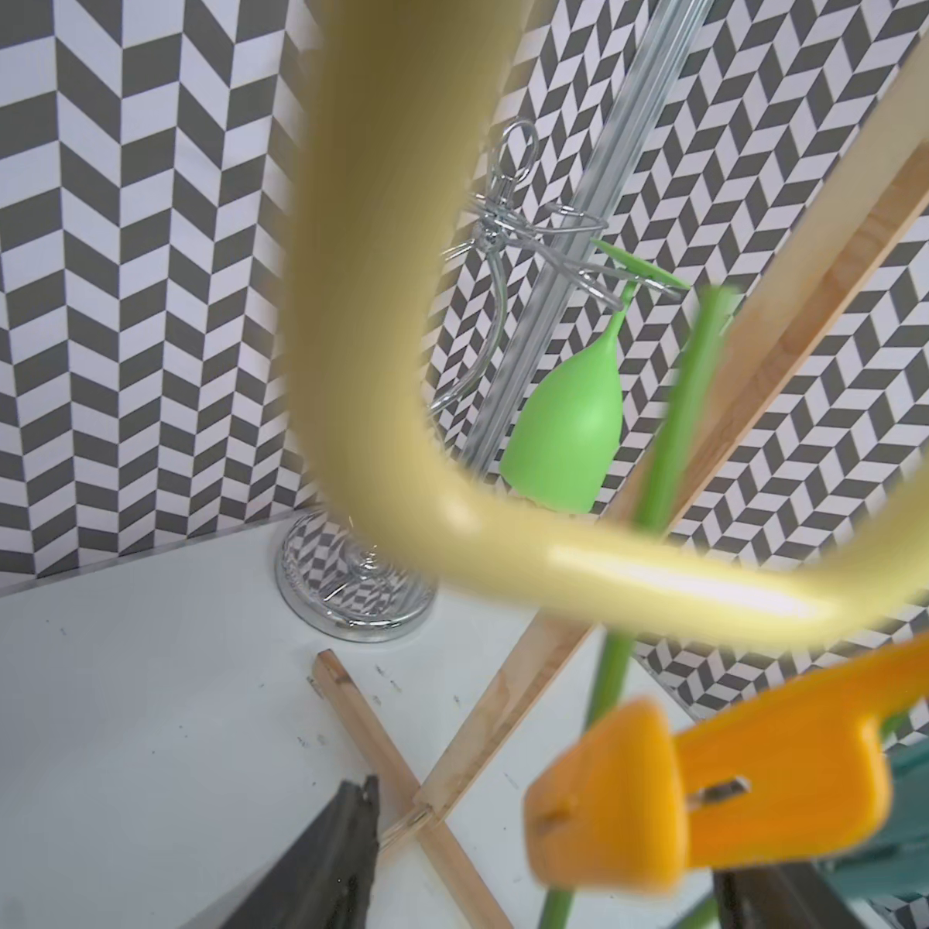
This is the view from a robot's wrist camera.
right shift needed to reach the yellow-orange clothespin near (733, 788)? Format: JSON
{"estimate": true}
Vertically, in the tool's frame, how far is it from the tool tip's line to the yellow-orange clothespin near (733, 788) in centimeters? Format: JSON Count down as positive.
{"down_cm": -2.7}
